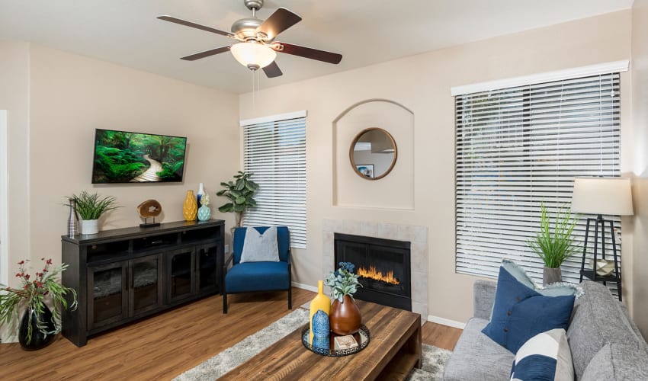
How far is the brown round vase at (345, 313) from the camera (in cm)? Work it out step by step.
Endpoints: (345, 295), (345, 335)
Real size ≈ 26.6 cm
Size in pixels = 335 - 295 = 40 px
Focal length ≈ 320 px
Depth = focal length × real size / size in pixels = 320 × 26.6 / 40 = 212.8 cm
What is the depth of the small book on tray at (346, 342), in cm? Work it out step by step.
Endpoints: (333, 346), (358, 343)
Real size ≈ 15.8 cm
Size in pixels = √((358 - 333)² + (346 - 343)²) = 25 px
Depth = focal length × real size / size in pixels = 320 × 15.8 / 25 = 202.2 cm
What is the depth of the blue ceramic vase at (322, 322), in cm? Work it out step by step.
Endpoints: (319, 309), (321, 337)
Real size ≈ 17.8 cm
Size in pixels = √((321 - 319)² + (337 - 309)²) = 28 px
Depth = focal length × real size / size in pixels = 320 × 17.8 / 28 = 203.4 cm
